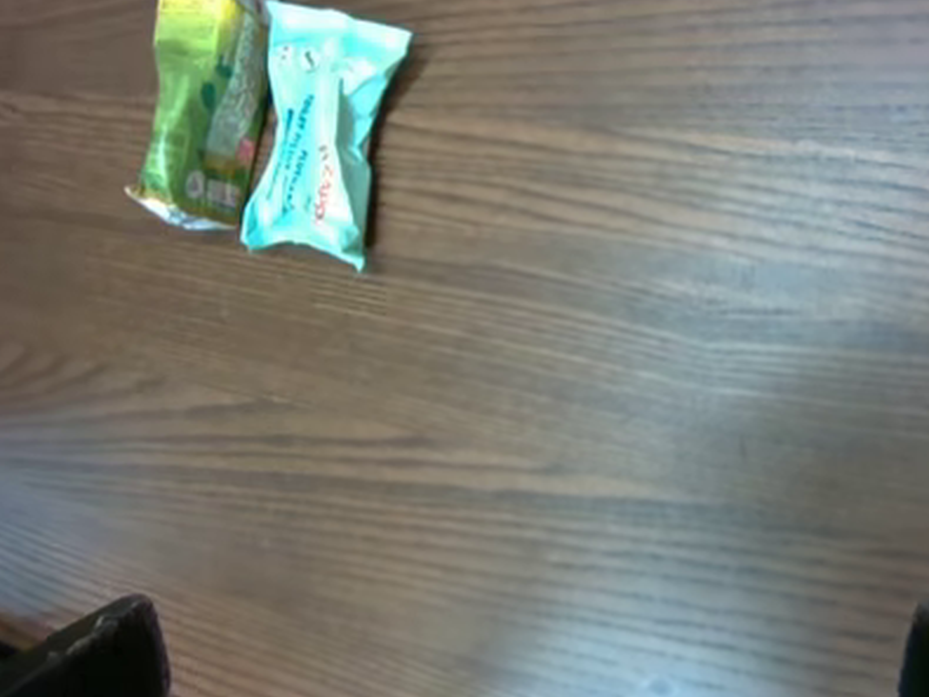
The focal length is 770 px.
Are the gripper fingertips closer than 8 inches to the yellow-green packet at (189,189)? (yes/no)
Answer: No
